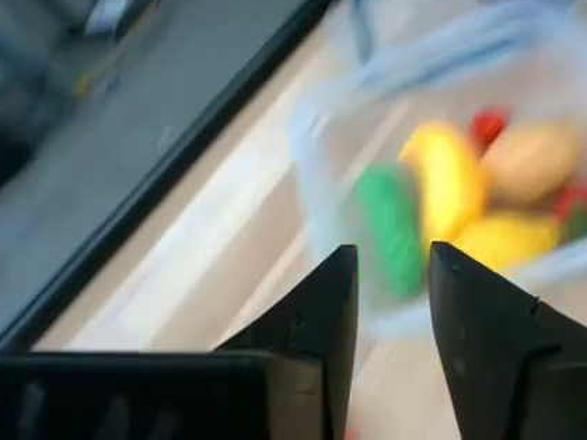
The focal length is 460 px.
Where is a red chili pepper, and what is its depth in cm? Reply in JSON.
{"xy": [491, 119], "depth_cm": 27.9}
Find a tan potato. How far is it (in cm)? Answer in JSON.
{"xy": [531, 159], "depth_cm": 23.8}
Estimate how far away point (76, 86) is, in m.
2.650
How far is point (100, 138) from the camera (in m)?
2.250
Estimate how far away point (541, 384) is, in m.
0.056
